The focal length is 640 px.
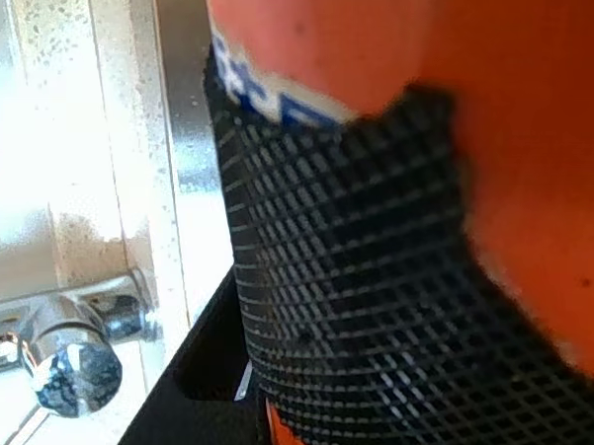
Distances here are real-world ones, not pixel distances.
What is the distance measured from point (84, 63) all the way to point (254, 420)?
0.398 meters

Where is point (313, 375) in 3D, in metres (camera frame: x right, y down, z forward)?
(0.002, 0.017, 0.069)

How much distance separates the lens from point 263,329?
2.89 inches

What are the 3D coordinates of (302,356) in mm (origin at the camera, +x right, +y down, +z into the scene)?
(1, 14, 69)

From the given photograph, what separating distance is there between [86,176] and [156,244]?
84 mm

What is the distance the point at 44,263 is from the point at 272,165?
1.421 feet

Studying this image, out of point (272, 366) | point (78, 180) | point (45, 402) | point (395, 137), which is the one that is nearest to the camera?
point (395, 137)

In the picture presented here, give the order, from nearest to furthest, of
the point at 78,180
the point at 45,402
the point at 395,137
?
the point at 395,137, the point at 45,402, the point at 78,180

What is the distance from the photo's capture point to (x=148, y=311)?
16.90 inches

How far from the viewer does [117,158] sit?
1.494 ft

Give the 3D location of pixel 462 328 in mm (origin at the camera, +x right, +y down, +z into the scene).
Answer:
(16, 10, 59)

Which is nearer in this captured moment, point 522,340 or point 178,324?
point 522,340

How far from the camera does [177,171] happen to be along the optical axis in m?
0.395

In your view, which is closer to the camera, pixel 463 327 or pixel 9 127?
pixel 463 327

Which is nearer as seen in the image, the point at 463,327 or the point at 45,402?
the point at 463,327

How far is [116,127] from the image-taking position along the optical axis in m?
0.449

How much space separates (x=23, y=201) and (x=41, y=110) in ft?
0.199

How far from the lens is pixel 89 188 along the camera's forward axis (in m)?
0.459

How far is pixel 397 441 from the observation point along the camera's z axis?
0.068 metres

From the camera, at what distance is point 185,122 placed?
0.387m

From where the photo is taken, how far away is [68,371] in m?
0.365

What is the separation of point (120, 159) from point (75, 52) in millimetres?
72
